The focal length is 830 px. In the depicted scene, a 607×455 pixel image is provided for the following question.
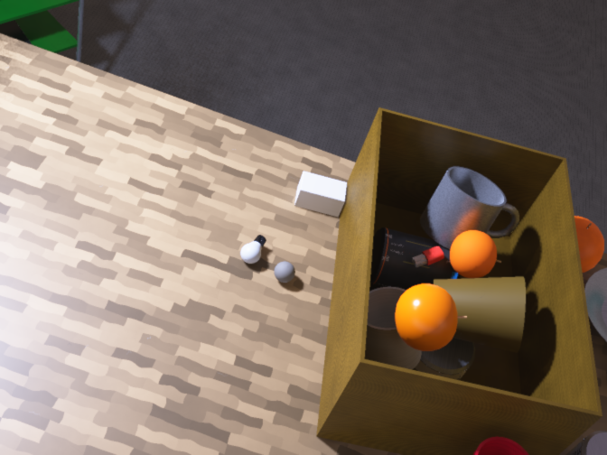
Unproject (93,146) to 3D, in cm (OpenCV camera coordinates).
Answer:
(-28.2, -10.9, 113.1)

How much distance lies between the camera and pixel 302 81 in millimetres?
2692

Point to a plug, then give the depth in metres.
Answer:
(428,256), 1.035 metres

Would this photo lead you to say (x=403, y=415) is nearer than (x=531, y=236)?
Yes

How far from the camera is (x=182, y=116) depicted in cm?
120.8

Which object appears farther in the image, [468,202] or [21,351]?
[468,202]

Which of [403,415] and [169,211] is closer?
[403,415]

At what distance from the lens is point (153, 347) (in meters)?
0.964

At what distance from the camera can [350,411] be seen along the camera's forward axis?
89.1 cm

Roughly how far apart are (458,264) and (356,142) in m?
1.591

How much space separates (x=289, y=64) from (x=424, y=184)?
1.661 m

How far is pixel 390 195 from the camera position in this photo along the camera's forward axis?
3.860ft

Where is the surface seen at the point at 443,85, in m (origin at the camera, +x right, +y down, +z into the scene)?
(0.485, -0.491, 2.867)

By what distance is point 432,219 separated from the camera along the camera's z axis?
41.98 inches

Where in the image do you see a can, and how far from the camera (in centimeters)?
(400, 263), 104.6 centimeters

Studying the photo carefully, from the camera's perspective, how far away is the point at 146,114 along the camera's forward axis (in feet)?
3.916

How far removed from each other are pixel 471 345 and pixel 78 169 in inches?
21.85

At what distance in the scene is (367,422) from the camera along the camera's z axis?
90.7 cm

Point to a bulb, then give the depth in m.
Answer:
(253,250), 1.055 m

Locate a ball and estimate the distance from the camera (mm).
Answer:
(284,272), 1047 mm

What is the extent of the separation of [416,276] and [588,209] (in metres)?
1.776
